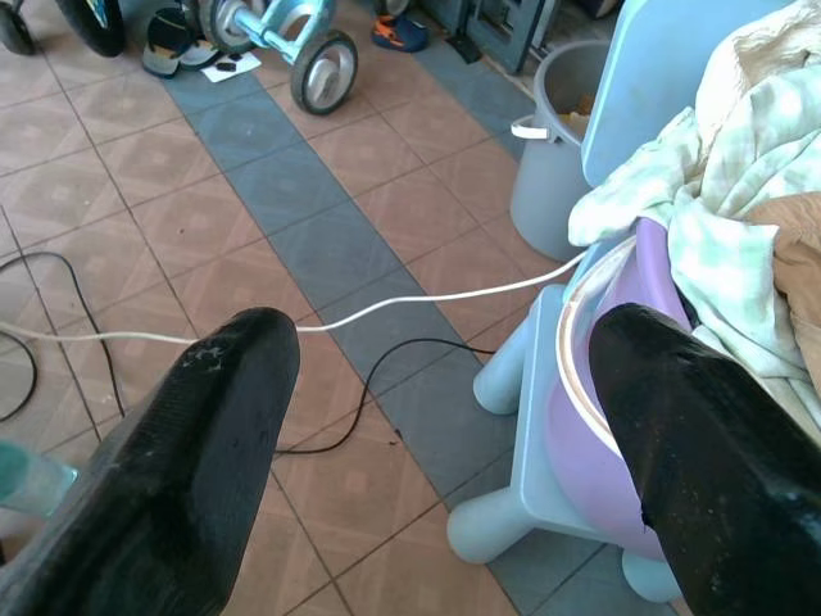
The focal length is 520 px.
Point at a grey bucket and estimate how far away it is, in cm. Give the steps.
Position in the image: (552, 182)
Edge pixels: (538, 249), (566, 46)
Size in the image = √((566 − 538)² + (249 − 46)²) = 205 px
Physical size ≈ 36.6 cm
Depth = focal length × physical size ÷ size in the image = 520 × 36.6 ÷ 205 = 92.8 cm
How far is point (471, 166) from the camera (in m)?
1.14
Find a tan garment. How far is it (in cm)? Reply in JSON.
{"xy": [797, 212], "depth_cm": 29.0}
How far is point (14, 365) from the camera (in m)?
0.84
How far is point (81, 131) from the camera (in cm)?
106.8
